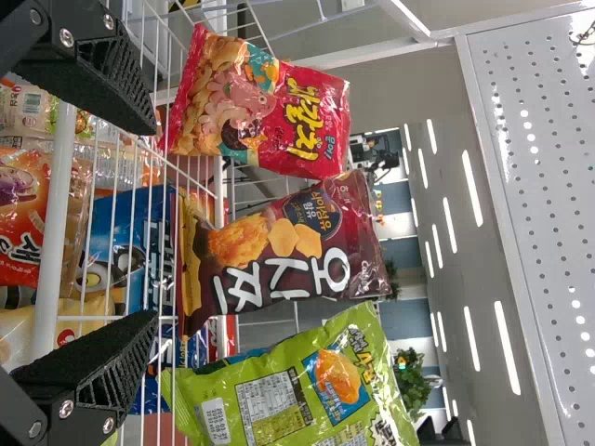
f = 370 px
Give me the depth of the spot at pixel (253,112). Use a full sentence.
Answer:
From where the picture was taken, the spot at pixel (253,112) is about 41.5 centimeters away.
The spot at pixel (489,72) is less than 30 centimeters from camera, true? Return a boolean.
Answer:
False
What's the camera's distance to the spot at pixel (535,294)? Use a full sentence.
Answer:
Along the camera's viewing axis, the spot at pixel (535,294) is 36.2 centimeters out.
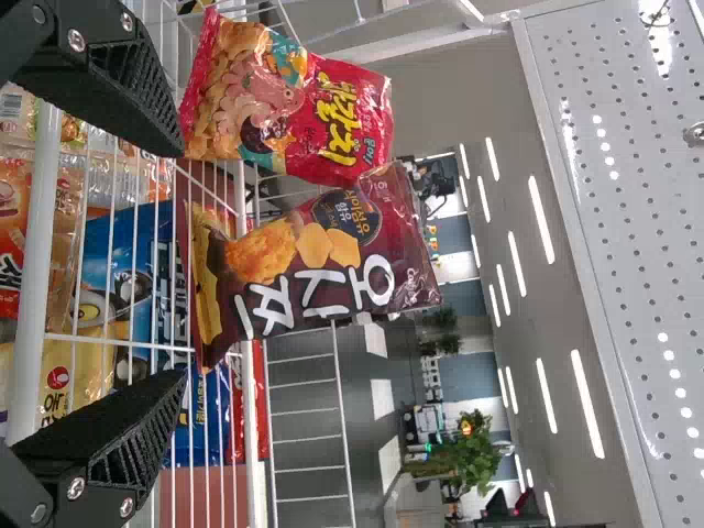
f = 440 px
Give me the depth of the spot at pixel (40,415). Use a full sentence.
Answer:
From where the picture was taken, the spot at pixel (40,415) is about 32.3 centimeters away.
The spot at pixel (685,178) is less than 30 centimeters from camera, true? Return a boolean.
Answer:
False
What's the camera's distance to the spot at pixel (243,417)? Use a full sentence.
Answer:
Along the camera's viewing axis, the spot at pixel (243,417) is 43.2 centimeters out.
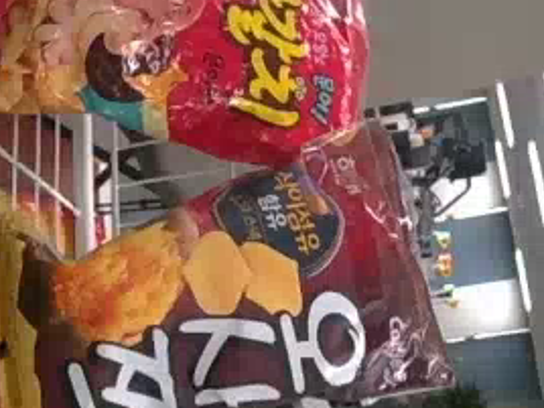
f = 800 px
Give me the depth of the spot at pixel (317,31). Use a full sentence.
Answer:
From where the picture was taken, the spot at pixel (317,31) is about 48.8 centimeters away.
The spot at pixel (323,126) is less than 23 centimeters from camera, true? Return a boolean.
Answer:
False
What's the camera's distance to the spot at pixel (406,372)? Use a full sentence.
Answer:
Along the camera's viewing axis, the spot at pixel (406,372) is 41.8 centimeters out.
